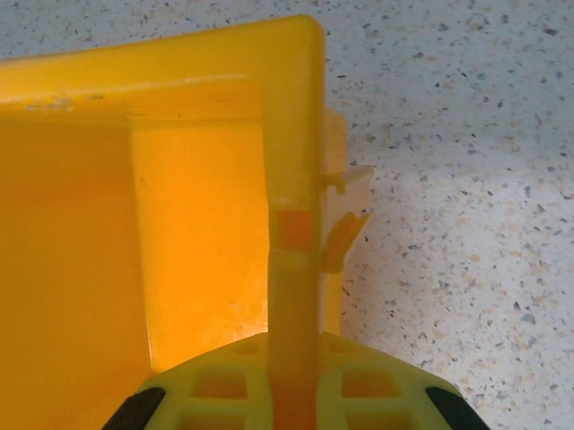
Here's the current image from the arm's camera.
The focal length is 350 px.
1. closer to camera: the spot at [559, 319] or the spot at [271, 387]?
The spot at [271, 387].
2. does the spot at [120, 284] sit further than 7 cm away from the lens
Yes.
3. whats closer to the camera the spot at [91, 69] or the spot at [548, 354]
The spot at [91, 69].
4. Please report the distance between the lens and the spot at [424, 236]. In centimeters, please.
15.4 cm.
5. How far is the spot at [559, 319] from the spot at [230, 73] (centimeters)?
16.2 cm.
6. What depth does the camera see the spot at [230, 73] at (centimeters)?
6.0 cm.
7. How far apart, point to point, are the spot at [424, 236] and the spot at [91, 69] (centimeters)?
13.6 cm.
